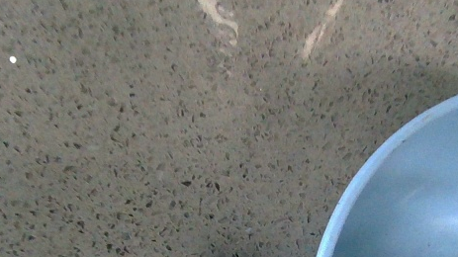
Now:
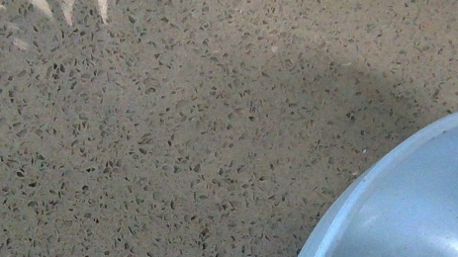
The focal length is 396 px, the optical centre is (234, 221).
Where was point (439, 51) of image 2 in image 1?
out of view
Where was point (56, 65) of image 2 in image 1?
[373, 92]
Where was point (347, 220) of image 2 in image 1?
moved
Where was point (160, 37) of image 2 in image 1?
out of view
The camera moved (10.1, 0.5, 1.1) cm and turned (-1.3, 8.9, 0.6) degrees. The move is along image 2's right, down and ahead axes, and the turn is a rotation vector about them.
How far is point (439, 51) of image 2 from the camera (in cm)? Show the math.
In image 1: out of view, so can't triangulate
Depth ≈ 19.4 cm
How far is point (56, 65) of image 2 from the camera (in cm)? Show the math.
In image 1: (373, 92)
Lens distortion: small
Without the rotation = (373, 92) rotated by (1.3, -8.9, -0.6) degrees = (306, 86)
Disparity in x = 306 - 56 = 250 px
Pixels from centre = 306 - 234 = 72 px
Depth = (focal length · move right - pixels from centre · move ahead) / disparity = (396 · 10.1 - 72 · 1.1) / 250 = (3999.6 - 79.2) / 250 = 3920.4 / 250 = 15.7 cm
